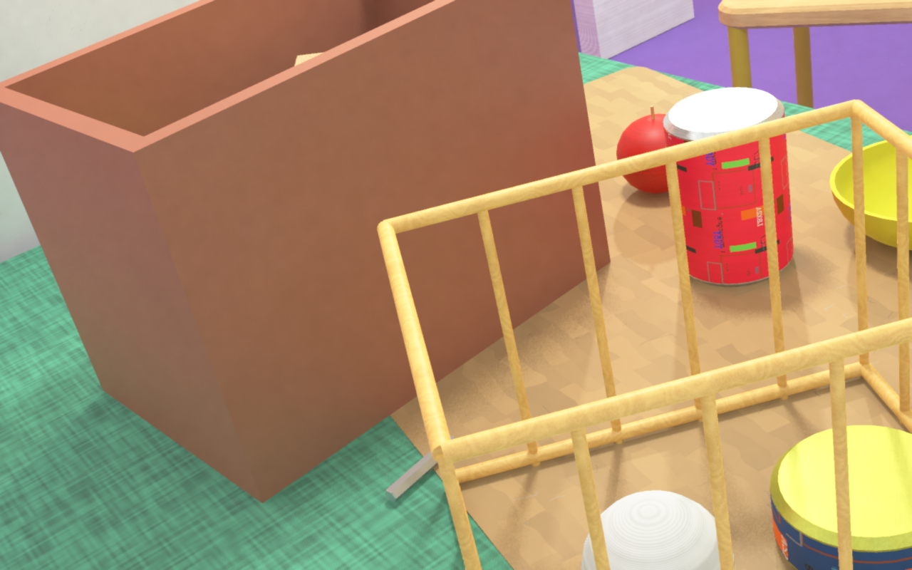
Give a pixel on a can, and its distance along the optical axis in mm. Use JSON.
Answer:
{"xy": [729, 187], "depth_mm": 721}

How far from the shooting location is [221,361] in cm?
62.4

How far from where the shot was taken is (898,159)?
54.1 cm

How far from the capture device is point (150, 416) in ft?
2.465

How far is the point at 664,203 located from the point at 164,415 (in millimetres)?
393

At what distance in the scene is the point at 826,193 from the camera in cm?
84.2

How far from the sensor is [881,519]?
0.515 meters

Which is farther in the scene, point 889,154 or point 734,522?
point 889,154

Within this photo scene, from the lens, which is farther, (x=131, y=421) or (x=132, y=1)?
(x=132, y=1)

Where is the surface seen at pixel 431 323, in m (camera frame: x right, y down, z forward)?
(-0.015, 0.024, 0.720)

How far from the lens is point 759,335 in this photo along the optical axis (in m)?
0.711

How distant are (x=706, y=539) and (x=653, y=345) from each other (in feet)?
0.782

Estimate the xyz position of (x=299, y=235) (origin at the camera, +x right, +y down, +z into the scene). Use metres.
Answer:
(-0.084, -0.027, 0.636)

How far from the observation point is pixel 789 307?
2.394 ft

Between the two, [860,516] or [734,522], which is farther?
[734,522]

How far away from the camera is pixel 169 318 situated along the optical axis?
2.082 ft

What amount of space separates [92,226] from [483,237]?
0.753 ft

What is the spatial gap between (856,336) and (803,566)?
0.165 meters
